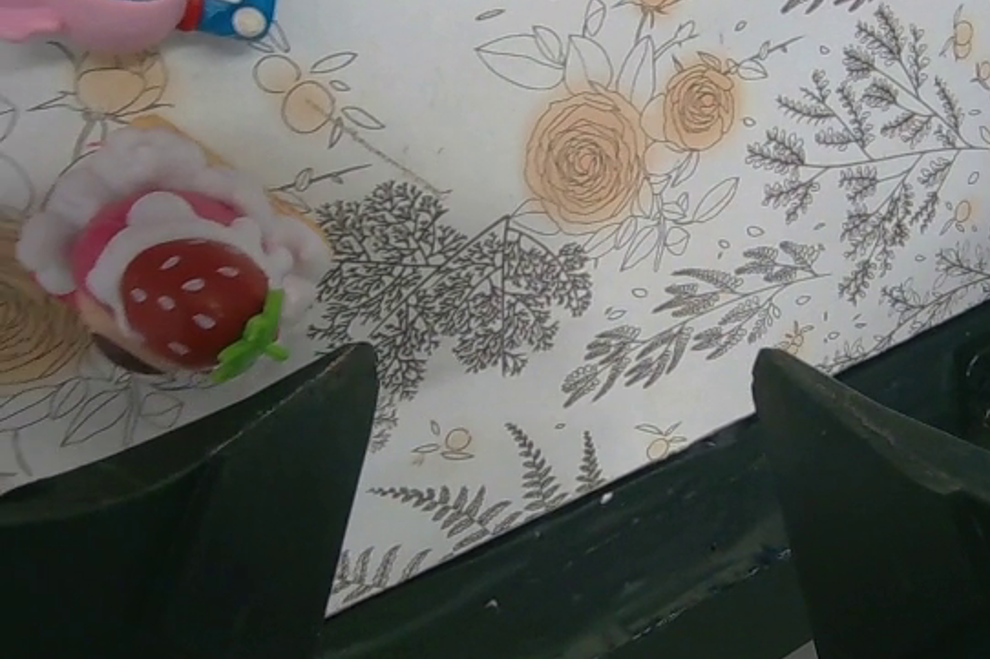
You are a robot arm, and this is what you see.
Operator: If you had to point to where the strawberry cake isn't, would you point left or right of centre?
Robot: right
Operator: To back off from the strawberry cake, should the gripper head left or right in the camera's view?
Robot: right
